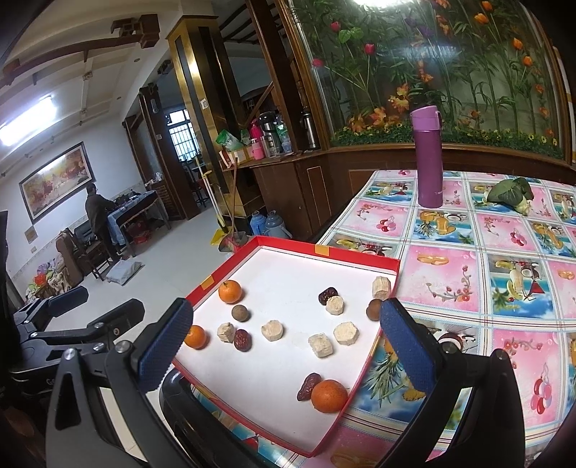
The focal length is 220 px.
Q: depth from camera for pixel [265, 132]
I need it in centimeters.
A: Pixel [265, 132] sits about 176.4 cm away.
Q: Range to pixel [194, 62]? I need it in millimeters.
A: Looks like 1503 mm.
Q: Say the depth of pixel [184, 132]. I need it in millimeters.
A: About 4725 mm.
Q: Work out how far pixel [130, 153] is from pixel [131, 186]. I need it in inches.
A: I get 30.6 in.
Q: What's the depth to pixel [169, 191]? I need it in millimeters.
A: It's roughly 3442 mm from the lens.
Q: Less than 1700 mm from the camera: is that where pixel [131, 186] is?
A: No.
